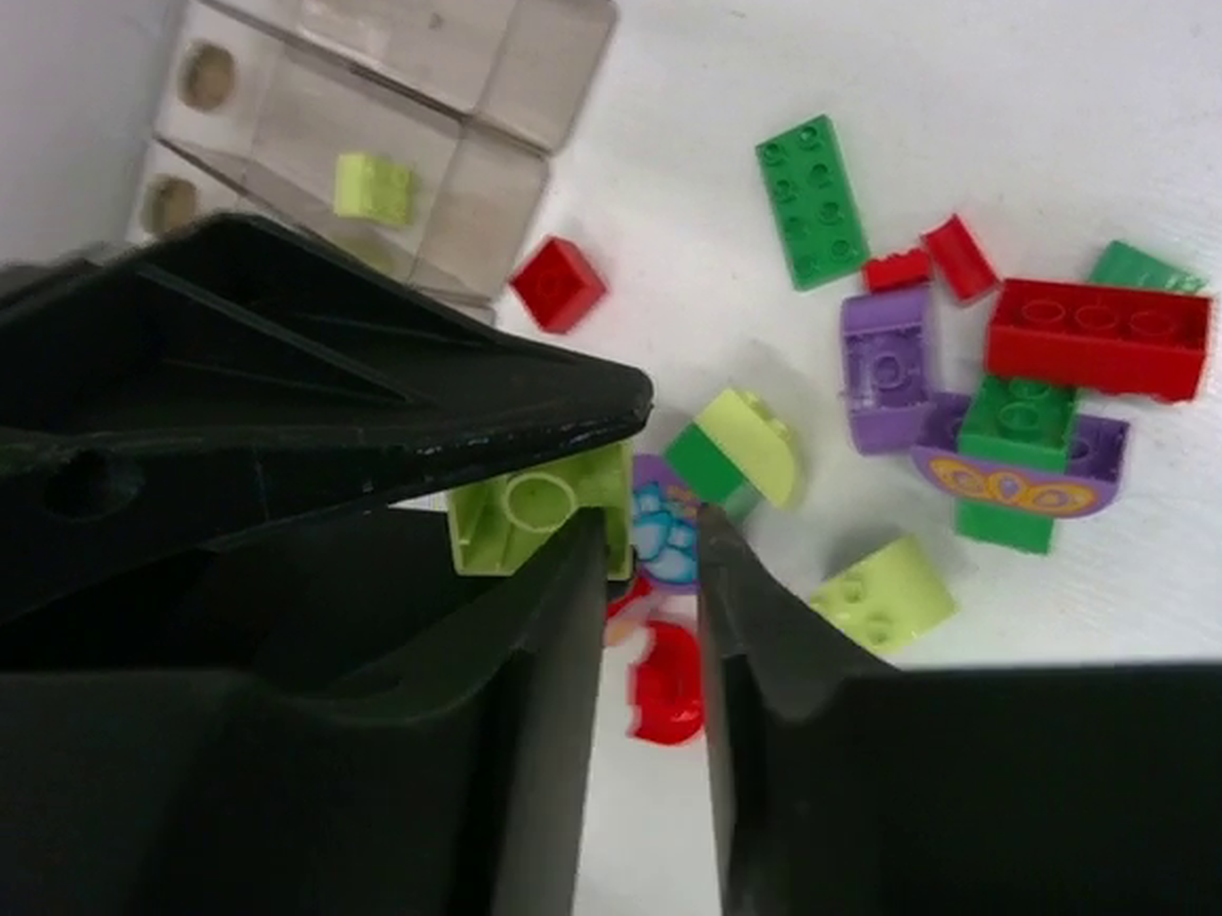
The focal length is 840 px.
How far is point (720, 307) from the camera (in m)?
0.36
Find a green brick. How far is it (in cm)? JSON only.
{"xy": [813, 203], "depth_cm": 33.0}
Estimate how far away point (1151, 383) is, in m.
0.25
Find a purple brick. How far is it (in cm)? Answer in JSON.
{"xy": [883, 351], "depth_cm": 30.6}
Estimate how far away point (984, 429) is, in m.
0.27
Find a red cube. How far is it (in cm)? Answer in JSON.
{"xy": [556, 283], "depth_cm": 37.5}
